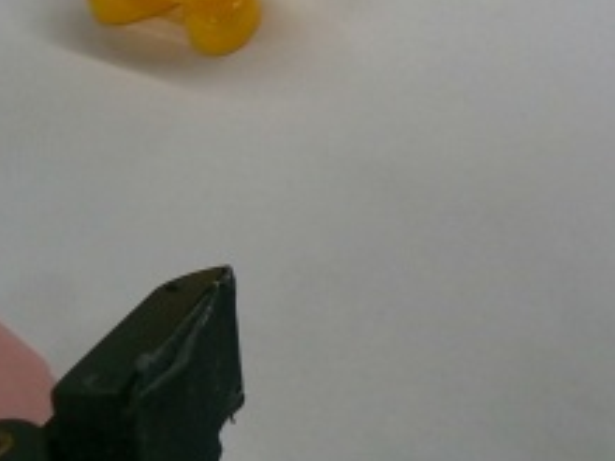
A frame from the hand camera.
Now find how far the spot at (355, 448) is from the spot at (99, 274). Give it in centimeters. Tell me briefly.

Roughly 11.1 cm.

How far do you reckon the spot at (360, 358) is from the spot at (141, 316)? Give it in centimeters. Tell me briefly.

Looks like 11.2 cm.

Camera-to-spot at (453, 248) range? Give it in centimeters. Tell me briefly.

20.3 cm or so.

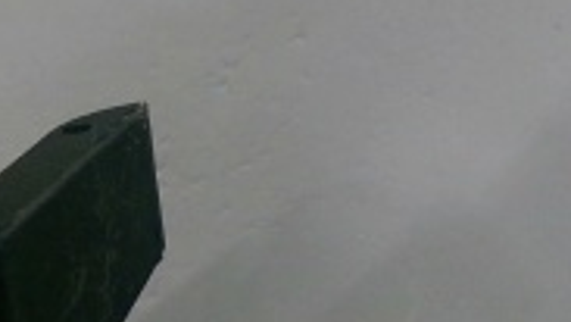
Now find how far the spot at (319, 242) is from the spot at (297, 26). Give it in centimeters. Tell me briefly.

Roughly 4.9 cm.

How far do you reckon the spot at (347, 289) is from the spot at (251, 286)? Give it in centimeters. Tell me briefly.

Looks like 1.8 cm.

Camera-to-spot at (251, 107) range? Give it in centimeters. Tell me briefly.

14.2 cm or so.

